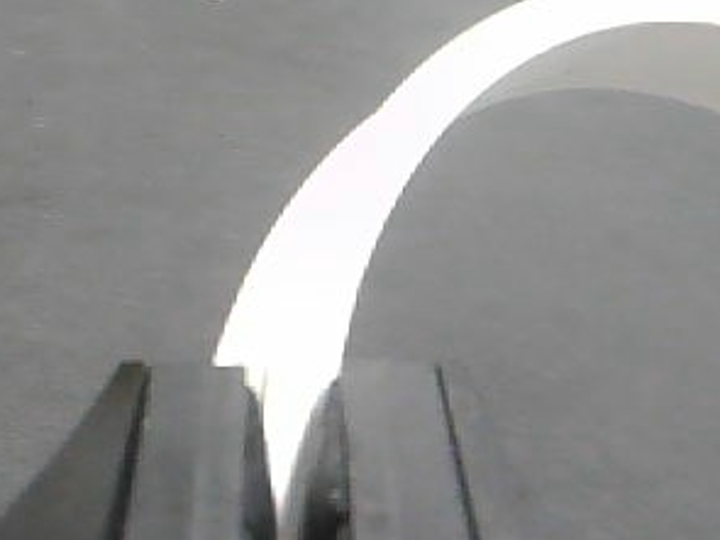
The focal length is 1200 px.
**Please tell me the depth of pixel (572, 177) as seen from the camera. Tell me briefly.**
65.9cm.

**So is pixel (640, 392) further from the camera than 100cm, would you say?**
no

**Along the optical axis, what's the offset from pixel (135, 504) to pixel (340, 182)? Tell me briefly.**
About 7.4cm further away.

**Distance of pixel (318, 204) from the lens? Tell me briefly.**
Around 16.3cm.

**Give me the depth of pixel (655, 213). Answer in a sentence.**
I'd say 64.5cm.

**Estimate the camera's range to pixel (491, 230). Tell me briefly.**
Somewhere near 61.0cm.

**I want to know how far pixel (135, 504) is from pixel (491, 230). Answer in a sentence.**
The distance is about 52.4cm.

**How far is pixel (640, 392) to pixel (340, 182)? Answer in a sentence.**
My estimate is 39.9cm.

